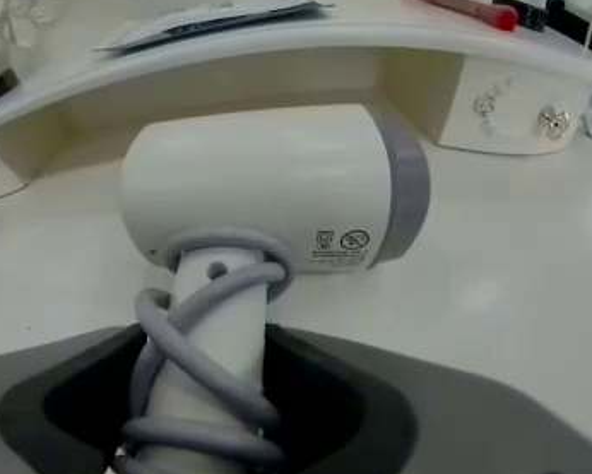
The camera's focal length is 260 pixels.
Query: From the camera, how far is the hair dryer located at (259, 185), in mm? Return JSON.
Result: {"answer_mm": 92}
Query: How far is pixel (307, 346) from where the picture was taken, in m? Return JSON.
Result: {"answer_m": 0.083}
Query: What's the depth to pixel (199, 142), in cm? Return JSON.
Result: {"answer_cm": 9.1}
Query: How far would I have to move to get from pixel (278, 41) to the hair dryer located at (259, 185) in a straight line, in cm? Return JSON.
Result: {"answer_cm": 8.3}
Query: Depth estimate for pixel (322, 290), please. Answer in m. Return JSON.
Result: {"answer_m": 0.130}
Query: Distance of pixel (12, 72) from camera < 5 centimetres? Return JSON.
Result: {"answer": false}
